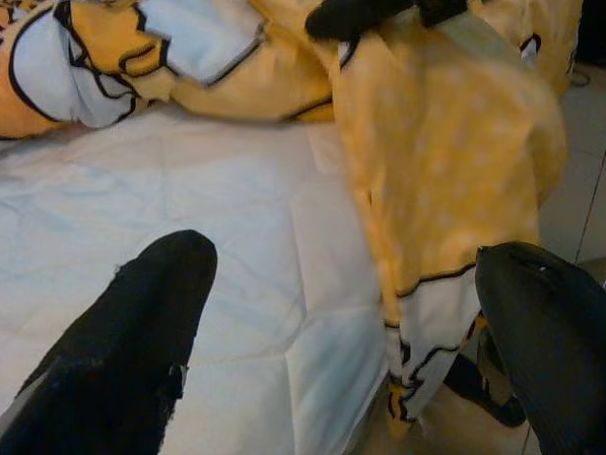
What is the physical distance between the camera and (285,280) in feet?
0.979

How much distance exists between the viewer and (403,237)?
323 millimetres

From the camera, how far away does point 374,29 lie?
28.9cm

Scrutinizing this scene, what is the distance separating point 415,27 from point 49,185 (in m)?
0.317

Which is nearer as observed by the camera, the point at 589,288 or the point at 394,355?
the point at 589,288

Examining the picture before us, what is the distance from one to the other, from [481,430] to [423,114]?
71.8 cm

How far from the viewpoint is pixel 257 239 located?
30.8cm

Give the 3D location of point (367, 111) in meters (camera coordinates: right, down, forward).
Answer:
(0.047, -0.083, 0.295)

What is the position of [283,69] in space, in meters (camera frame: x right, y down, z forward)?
(-0.015, -0.126, 0.329)

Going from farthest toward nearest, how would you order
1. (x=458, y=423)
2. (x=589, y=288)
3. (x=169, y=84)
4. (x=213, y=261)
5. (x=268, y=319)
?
(x=458, y=423) > (x=169, y=84) > (x=268, y=319) > (x=213, y=261) > (x=589, y=288)

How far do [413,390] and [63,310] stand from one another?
0.942 feet

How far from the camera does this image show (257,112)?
34.8 centimetres

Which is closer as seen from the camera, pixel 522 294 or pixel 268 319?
pixel 522 294

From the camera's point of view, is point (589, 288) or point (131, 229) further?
point (131, 229)

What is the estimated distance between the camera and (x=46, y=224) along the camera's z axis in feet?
1.074

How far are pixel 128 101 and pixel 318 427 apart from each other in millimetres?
302

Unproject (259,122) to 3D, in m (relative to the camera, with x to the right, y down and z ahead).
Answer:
(-0.037, -0.090, 0.357)

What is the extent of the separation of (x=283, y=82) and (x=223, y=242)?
5.43 inches

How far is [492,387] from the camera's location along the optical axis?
80.4 cm

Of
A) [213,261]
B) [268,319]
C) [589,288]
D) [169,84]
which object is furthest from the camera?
[169,84]

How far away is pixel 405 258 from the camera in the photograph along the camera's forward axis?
12.79 inches

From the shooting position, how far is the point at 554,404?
0.070 metres

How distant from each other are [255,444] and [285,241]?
0.445 ft
